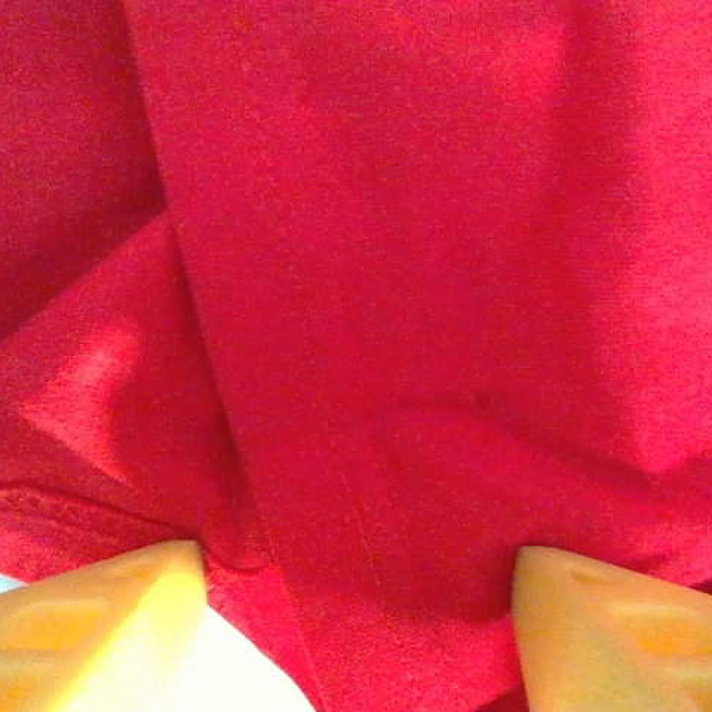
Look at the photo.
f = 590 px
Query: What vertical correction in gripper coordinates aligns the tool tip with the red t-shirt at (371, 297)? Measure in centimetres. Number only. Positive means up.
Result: 4.4
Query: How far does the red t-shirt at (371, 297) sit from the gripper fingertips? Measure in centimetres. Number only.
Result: 4.5
